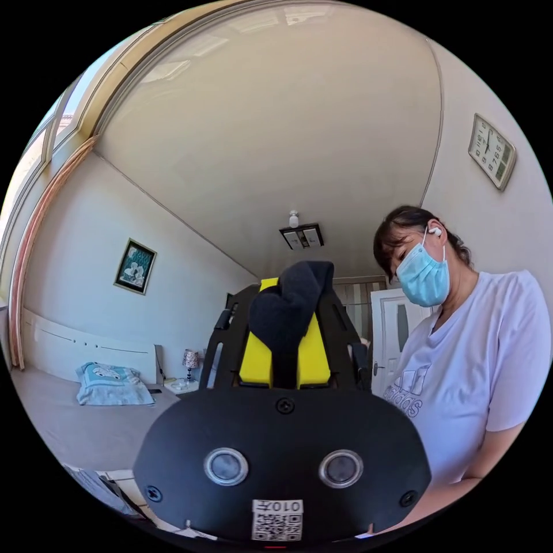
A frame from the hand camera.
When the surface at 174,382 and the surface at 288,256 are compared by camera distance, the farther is the surface at 288,256.
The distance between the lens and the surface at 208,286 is 10ft.
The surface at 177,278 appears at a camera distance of 8ft.
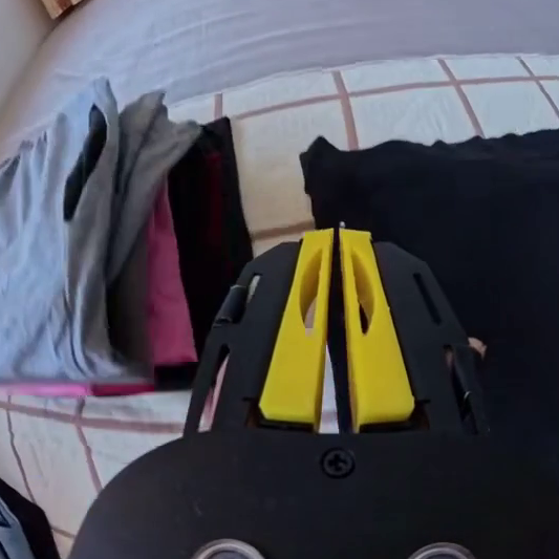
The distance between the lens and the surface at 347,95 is 1ft.
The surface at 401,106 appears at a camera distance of 1ft.
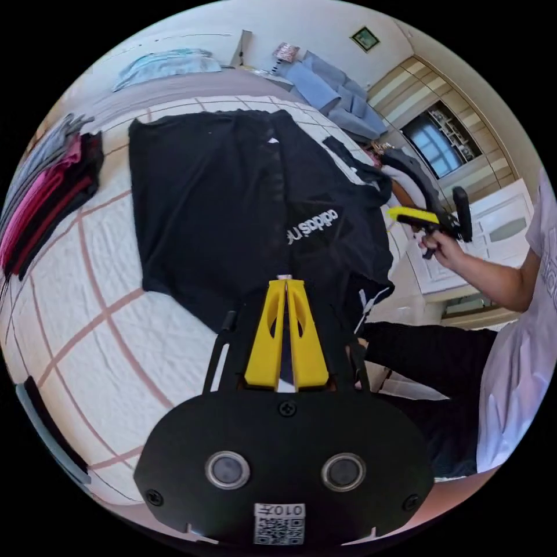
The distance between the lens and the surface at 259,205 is 1ft.
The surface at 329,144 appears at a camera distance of 2ft.
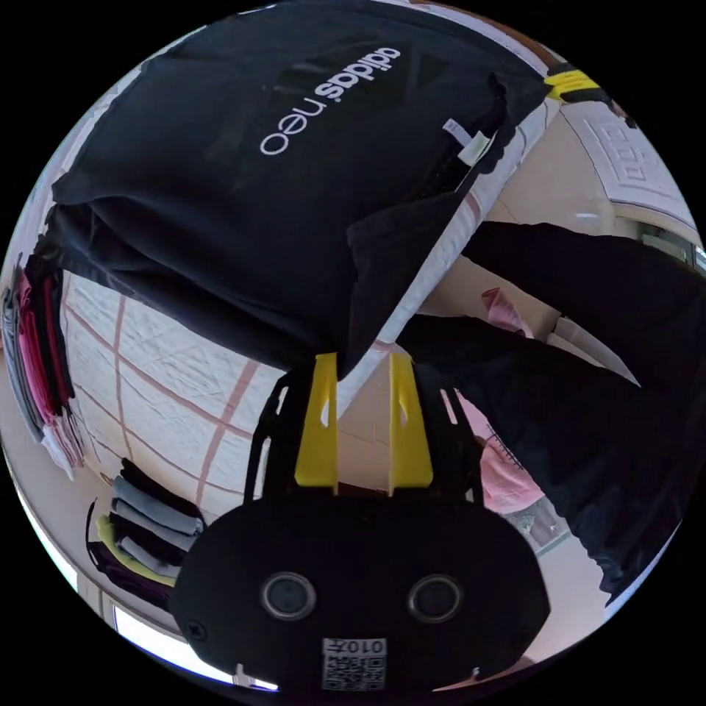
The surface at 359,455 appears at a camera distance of 4ft.
